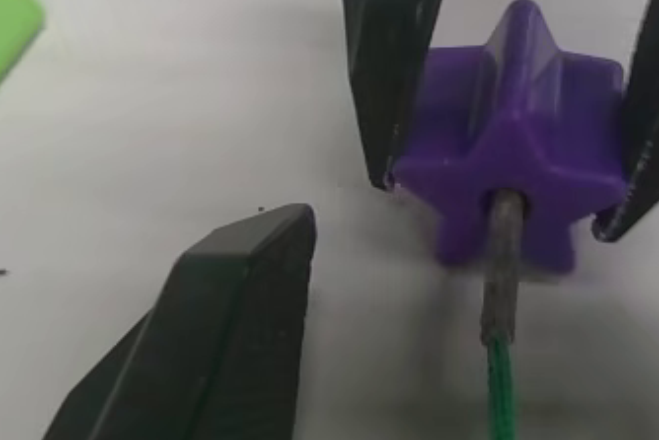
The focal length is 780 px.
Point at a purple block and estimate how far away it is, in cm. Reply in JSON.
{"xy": [513, 111], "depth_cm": 9.7}
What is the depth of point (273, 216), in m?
0.087
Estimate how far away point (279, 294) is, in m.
0.079
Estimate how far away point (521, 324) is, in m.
0.112
